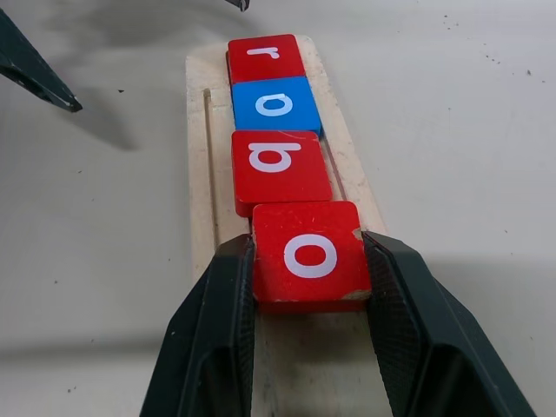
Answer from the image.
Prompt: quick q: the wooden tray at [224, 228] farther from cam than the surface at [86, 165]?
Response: No.

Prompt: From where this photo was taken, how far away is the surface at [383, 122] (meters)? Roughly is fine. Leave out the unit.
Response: 0.14

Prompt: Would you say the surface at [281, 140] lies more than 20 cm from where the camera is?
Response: No.

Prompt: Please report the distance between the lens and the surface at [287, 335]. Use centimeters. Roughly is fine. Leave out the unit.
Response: 9

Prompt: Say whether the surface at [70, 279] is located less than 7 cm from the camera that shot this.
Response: No.

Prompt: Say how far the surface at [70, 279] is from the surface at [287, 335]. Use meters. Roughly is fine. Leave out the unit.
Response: 0.07

